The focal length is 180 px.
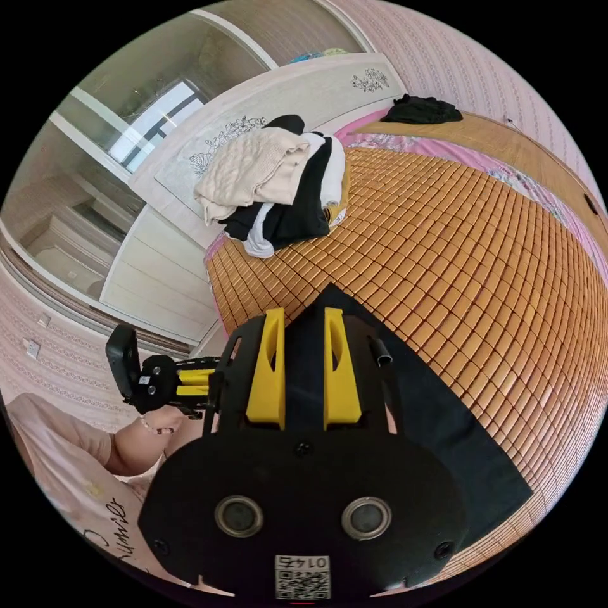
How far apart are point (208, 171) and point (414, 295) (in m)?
0.646

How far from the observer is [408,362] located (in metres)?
0.264

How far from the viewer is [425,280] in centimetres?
30.5

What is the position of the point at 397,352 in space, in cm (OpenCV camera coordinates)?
(16.0, 7.4, 28.1)

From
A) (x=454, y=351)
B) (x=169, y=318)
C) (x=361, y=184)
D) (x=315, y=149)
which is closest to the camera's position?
(x=454, y=351)

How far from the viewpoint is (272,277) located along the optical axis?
51.9 cm

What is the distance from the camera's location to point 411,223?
0.365 m

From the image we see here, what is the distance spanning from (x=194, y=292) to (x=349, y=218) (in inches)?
52.77

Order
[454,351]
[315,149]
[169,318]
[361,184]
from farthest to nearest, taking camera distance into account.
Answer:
1. [169,318]
2. [361,184]
3. [315,149]
4. [454,351]

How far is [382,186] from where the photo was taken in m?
0.465

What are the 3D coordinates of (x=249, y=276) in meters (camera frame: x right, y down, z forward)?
(-0.190, -0.113, 0.580)

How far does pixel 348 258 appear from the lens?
0.418 meters

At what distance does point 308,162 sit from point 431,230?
348mm

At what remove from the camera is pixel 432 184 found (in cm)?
37.7

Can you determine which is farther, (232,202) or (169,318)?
(169,318)

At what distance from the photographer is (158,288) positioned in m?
1.075

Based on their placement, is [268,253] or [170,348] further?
[170,348]

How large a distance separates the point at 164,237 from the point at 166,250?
99mm

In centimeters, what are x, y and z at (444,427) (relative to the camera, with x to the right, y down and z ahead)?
(21.7, 18.2, 18.8)

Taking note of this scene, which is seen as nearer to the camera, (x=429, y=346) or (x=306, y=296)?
(x=429, y=346)

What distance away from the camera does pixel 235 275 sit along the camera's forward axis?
2.067ft

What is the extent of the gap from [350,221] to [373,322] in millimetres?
308

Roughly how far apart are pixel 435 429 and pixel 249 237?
0.586 m
